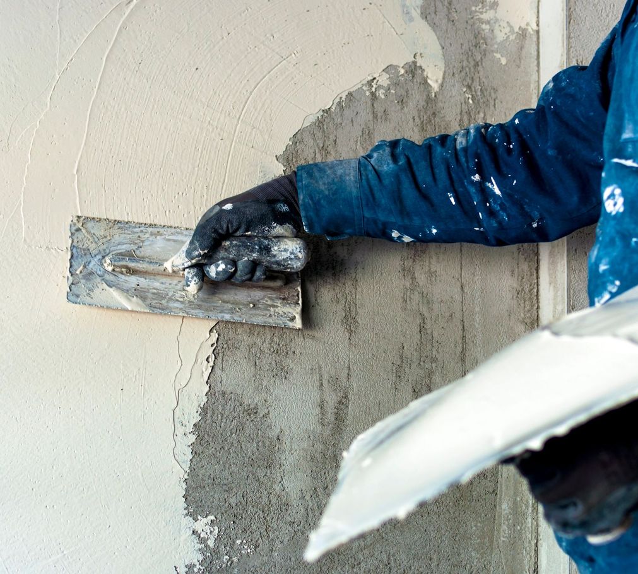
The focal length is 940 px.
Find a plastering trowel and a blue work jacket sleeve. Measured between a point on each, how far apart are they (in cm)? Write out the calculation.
Plastering trowel: pixel (161, 287), depth ≈ 111.8 cm
Blue work jacket sleeve: pixel (475, 175), depth ≈ 107.8 cm
Difference in the image plane ≈ 38.9 cm
Depth difference = 111.8 - 107.8 = 4.0 cm
Total distance = √(difference in the image plane² + depth difference²) = √(38.9² + 4.0²) = 39.1 cm
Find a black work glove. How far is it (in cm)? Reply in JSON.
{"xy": [242, 220], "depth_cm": 108.9}
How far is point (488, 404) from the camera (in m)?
0.730
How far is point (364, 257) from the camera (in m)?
1.203
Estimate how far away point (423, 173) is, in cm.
108.6
